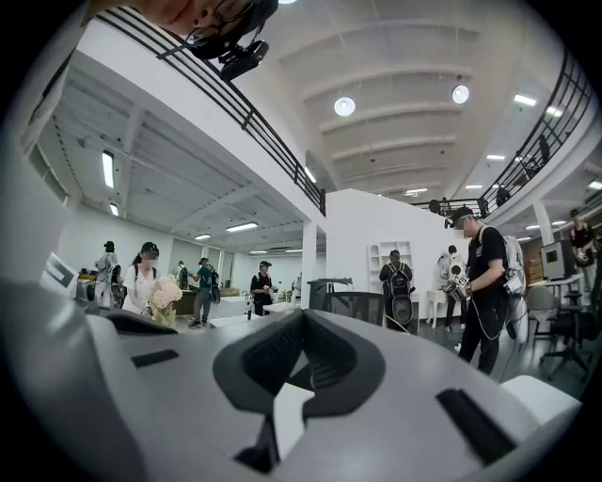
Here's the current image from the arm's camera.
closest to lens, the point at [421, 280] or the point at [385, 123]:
The point at [421, 280].
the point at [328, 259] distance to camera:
3.97 metres.
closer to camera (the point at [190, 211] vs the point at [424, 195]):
The point at [190, 211].
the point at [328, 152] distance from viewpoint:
5.73 metres.
